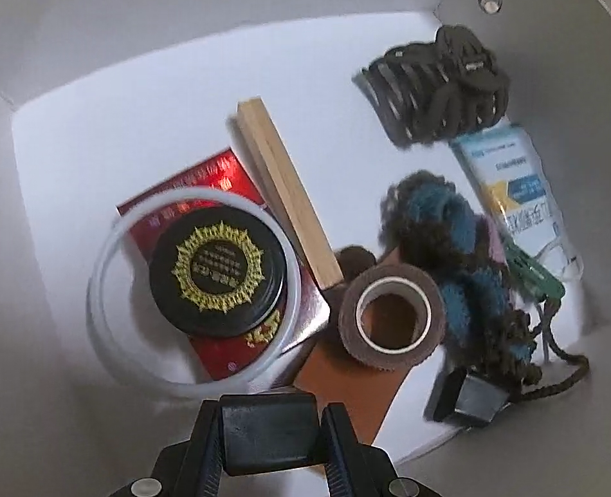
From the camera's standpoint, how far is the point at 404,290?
157 millimetres

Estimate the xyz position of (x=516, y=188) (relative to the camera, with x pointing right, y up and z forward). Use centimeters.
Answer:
(12.5, 3.9, 20.8)

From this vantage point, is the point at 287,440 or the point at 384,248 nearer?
the point at 287,440

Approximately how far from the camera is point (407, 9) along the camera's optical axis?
23.8 centimetres

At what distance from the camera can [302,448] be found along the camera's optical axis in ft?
0.323

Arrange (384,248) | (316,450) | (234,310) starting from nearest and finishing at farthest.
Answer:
(316,450) → (234,310) → (384,248)

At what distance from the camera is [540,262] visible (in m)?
0.200

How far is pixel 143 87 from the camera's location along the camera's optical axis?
0.617 ft

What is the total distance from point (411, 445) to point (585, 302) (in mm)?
150

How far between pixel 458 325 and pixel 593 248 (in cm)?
11.6

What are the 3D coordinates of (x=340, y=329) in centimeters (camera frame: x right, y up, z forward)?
(1.4, -3.2, 15.3)

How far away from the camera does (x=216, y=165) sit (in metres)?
0.177

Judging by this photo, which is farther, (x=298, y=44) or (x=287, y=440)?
(x=298, y=44)

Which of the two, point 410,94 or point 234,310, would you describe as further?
point 410,94

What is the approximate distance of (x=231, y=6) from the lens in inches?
7.47

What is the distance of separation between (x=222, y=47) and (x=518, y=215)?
194mm

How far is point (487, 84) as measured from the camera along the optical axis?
0.634 feet

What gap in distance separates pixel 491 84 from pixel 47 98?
9.70 inches

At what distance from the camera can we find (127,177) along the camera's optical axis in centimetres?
17.1

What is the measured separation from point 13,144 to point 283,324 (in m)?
0.172

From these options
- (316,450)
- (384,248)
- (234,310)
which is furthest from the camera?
(384,248)

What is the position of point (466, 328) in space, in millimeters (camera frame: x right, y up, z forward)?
(76, -35, 171)

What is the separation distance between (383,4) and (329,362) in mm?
230
